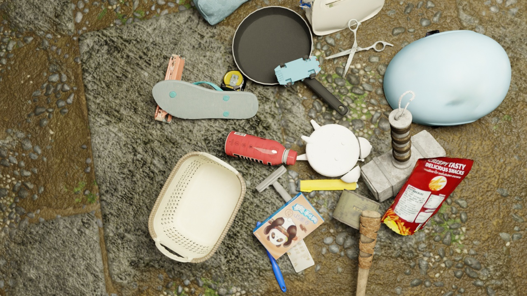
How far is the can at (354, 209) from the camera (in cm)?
87.9
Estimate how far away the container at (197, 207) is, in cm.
90.9
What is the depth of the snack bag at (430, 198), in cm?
82.4
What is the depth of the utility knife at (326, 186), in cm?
93.1
